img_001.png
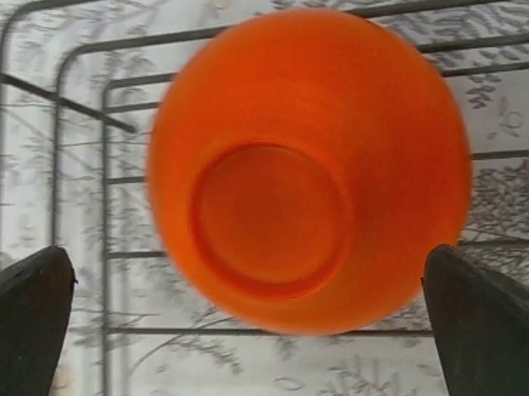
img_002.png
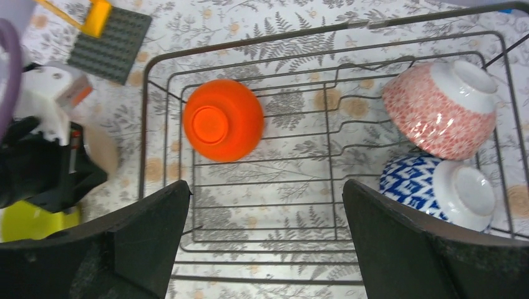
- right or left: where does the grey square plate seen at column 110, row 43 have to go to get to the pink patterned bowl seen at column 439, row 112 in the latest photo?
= right
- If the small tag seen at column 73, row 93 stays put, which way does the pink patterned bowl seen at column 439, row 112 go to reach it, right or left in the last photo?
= left
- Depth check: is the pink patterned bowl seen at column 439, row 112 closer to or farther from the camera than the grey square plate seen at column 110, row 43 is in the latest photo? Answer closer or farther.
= closer
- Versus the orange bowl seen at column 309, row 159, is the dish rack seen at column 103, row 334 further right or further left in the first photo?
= left
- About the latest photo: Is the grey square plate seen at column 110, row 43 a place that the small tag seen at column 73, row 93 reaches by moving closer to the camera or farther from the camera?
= farther
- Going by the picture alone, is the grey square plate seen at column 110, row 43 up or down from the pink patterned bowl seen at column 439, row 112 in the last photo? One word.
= up
